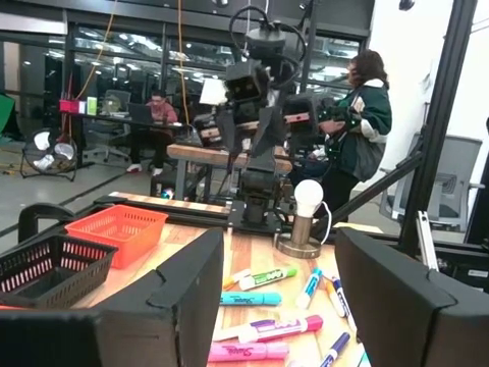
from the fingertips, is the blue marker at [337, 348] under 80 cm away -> yes
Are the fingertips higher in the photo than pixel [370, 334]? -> yes
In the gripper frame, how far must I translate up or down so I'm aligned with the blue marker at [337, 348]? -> 26.6 cm down
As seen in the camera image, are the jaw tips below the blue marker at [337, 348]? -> no
